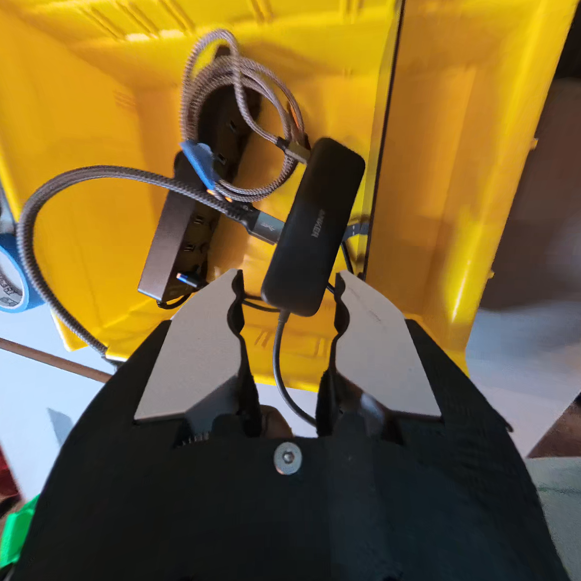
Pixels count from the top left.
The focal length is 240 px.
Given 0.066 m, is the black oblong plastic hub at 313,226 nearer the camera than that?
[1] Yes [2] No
2
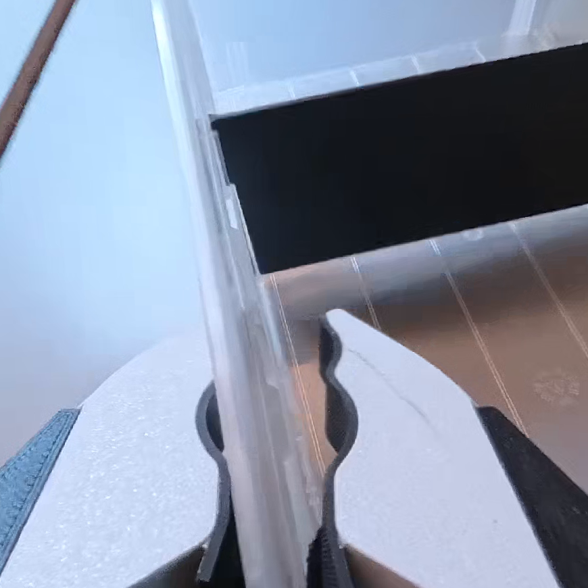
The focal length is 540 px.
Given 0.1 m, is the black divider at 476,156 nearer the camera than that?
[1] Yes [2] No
2
